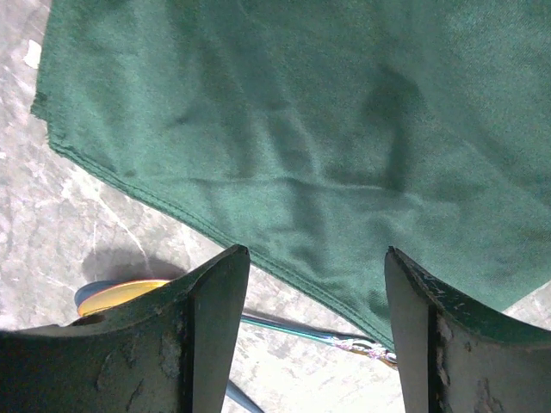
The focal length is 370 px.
**Question:** Tell me the distance from the viewpoint to the dark green soft cloth napkin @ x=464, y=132. Round it. Answer in a sentence.
**Answer:** Along the camera's viewing axis, the dark green soft cloth napkin is 15 centimeters out.

**Question:** left or right of the jaws: the dark green soft cloth napkin
Answer in a sentence.
**Answer:** Aligning the TCP with the dark green soft cloth napkin requires a shift to the right.

